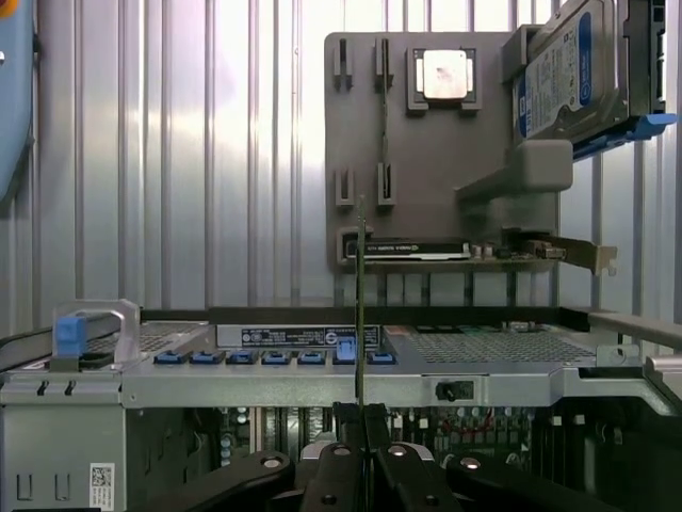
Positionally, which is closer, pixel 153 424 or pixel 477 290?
pixel 153 424

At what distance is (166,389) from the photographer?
0.215 metres

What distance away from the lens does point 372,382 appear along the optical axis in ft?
0.709

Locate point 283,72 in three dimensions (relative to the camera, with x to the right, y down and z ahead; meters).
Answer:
(-0.051, -0.173, 0.382)

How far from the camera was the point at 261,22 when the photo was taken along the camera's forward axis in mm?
382

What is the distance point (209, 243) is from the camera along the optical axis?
38.2 cm

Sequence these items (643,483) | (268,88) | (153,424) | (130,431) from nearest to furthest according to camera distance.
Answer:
(130,431)
(153,424)
(643,483)
(268,88)

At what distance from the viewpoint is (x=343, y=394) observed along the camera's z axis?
0.706ft

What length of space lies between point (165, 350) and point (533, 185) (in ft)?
0.815

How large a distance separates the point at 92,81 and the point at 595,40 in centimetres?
40.4

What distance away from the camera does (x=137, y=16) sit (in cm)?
38.0

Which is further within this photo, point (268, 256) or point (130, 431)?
point (268, 256)

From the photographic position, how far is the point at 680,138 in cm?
38.9

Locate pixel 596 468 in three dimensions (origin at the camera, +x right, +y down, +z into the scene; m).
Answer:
(0.220, 0.179, 0.356)

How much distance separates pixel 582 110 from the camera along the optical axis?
0.270 metres

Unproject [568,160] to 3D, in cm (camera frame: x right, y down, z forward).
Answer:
(13.2, -5.8, 24.2)

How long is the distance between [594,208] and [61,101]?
500 mm

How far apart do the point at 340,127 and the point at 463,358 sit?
0.754 ft

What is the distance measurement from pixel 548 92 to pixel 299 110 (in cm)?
20.5

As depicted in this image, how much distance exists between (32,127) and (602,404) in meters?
0.552

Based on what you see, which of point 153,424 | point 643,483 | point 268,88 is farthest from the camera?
point 268,88

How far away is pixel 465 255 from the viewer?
30.5 centimetres

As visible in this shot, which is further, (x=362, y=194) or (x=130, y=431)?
(x=362, y=194)
